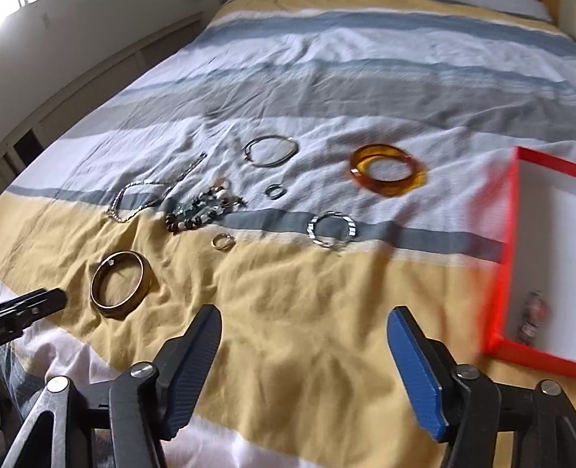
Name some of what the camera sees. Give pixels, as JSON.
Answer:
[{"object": "red box", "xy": [512, 260]}, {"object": "twisted silver ring", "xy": [331, 229]}]

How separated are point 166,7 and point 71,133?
1.405 m

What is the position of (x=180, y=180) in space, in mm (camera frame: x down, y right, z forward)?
(-66, -136, 369)

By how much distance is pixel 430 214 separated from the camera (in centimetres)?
25.5

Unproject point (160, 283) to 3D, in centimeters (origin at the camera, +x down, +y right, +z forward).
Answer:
(4.6, -11.8, 26.5)

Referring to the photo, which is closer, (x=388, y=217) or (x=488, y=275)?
(x=488, y=275)

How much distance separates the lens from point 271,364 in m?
0.188

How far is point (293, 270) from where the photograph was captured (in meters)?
0.246

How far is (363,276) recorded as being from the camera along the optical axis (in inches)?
8.94

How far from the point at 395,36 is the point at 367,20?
261 millimetres

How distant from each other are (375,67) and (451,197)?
0.362 meters

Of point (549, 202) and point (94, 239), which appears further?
point (94, 239)

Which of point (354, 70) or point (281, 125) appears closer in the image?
point (281, 125)

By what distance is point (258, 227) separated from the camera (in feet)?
0.948

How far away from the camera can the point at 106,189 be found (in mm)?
397

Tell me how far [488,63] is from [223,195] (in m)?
0.585

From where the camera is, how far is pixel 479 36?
23.62 inches

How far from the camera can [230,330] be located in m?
0.217
